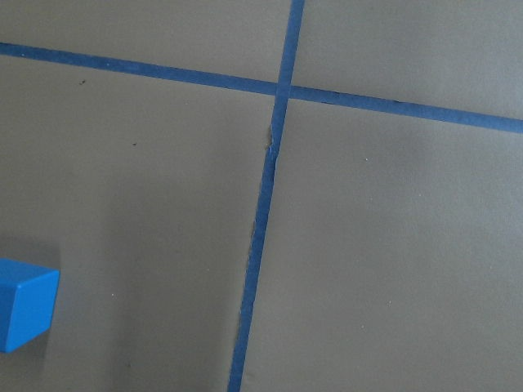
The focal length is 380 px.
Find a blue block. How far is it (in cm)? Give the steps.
Location: (28, 285)
Edge pixels: (29, 264), (29, 340)
Size in the image = 340 - 264 = 76 px
Real size ~ 5.7 cm
Distance = focal length * real size / size in the image = 380 * 5.7 / 76 = 28.5 cm
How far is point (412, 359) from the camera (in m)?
0.297
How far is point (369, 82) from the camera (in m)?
0.295
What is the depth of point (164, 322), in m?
0.303
